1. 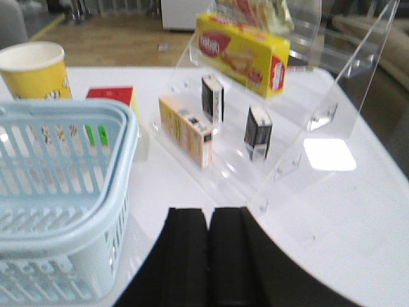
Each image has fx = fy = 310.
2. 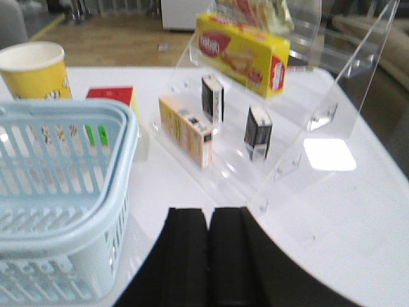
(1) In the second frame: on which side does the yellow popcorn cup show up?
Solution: Left
